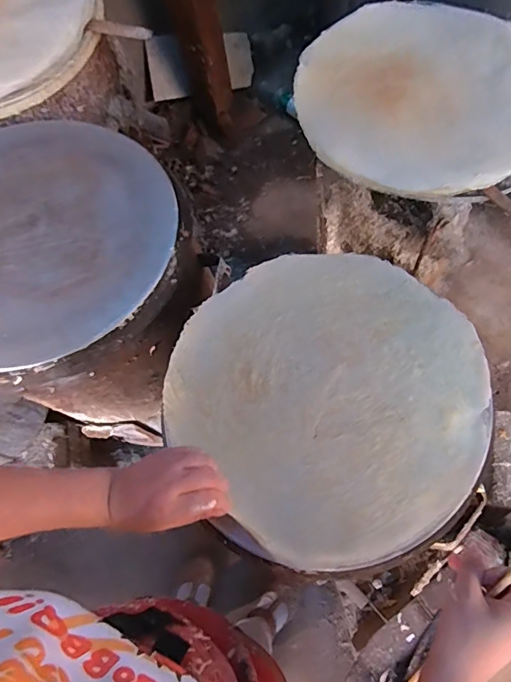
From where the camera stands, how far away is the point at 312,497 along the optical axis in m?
0.47

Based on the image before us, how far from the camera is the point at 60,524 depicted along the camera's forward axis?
0.43 meters

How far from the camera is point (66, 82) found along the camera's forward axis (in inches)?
31.10

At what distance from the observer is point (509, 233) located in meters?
1.62

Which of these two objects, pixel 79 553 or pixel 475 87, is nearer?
pixel 475 87

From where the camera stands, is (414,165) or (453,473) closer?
(453,473)

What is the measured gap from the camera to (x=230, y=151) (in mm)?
1768

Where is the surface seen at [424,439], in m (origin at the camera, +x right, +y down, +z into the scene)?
(0.191, 0.112, 0.479)

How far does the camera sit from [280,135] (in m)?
1.80

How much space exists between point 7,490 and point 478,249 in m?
1.56

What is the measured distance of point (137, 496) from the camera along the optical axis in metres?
0.43

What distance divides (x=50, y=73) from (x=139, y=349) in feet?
1.47

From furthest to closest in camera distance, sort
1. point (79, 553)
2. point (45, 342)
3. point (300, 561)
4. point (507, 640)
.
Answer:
point (79, 553)
point (45, 342)
point (300, 561)
point (507, 640)

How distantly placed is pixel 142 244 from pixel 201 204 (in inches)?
45.67

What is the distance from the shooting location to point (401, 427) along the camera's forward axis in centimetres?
48.7

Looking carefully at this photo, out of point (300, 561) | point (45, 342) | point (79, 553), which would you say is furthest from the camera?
point (79, 553)

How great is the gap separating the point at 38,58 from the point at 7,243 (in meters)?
0.32

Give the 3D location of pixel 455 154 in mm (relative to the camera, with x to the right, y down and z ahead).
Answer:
(276, -252, 613)

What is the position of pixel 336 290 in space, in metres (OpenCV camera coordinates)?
(0.106, -0.061, 0.572)

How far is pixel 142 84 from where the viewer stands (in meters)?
1.61

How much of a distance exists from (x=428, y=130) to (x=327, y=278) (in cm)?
27.4

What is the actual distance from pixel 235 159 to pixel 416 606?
1.62 m
